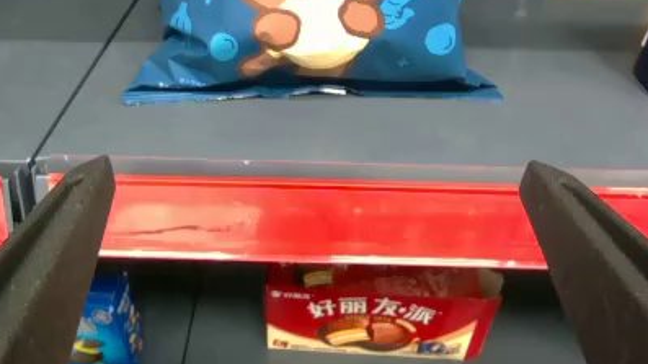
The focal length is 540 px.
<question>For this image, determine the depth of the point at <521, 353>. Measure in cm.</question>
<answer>~63.7 cm</answer>
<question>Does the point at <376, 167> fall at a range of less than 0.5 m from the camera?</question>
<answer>yes</answer>
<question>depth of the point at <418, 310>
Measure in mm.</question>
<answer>~584 mm</answer>
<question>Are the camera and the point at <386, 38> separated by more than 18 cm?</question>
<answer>yes</answer>
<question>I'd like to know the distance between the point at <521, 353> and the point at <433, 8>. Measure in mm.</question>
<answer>~500 mm</answer>
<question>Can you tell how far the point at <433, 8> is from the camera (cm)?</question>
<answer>~26.6 cm</answer>
